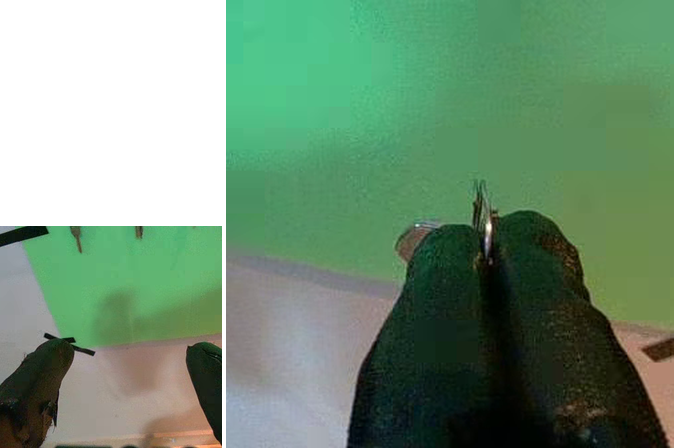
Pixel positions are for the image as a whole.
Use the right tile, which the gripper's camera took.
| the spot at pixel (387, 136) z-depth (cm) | 28 |
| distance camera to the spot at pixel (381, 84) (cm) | 26 |
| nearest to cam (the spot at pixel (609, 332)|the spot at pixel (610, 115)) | spot at pixel (609, 332) |
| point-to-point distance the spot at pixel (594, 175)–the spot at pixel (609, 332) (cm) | 21 |
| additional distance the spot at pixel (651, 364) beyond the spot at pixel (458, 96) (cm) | 8 |
